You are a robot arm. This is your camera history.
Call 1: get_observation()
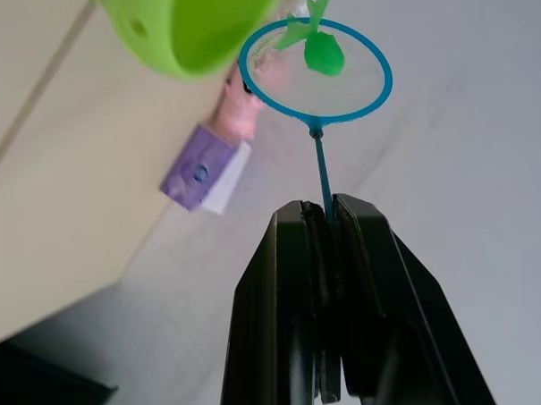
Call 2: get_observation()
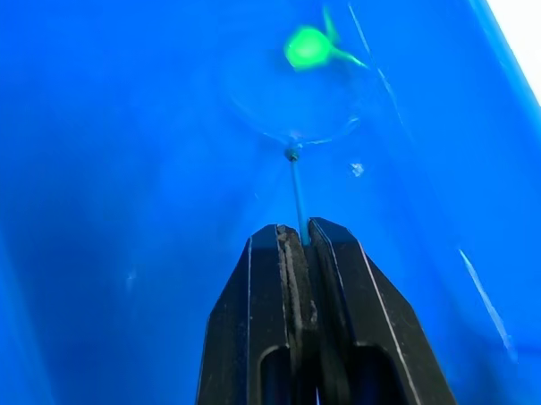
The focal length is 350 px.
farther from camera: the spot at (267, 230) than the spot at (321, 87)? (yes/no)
no
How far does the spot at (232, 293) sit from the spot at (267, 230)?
Around 21 mm, point to point.
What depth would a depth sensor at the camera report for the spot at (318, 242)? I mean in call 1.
72 mm.
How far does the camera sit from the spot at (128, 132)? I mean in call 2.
148 mm or so.
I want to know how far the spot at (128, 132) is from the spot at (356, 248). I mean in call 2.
It comes to 116 mm.
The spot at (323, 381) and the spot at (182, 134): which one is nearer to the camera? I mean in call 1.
It's the spot at (323, 381).
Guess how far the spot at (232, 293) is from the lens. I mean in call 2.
64 mm, roughly.
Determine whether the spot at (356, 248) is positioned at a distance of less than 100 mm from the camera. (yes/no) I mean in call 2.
yes
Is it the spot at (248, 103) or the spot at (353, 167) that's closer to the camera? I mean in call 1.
The spot at (248, 103) is closer.
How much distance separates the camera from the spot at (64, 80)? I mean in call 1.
225 mm.
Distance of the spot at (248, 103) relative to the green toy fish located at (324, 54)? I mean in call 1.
Roughly 356 mm.
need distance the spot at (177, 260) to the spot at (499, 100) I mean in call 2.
approx 131 mm
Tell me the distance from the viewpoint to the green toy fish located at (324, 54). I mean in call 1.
It's roughly 170 mm from the lens.
